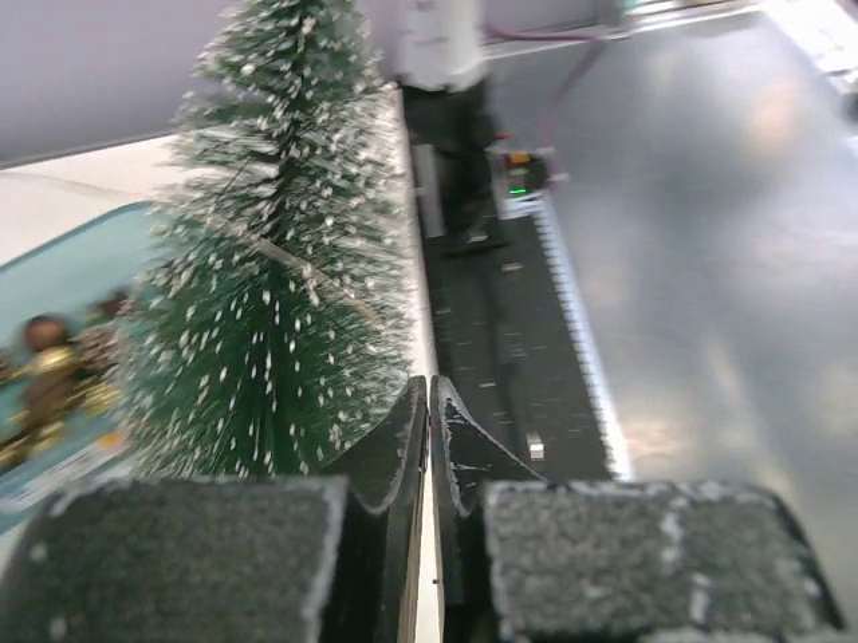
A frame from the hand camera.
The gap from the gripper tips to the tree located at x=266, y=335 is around 2.2 in.
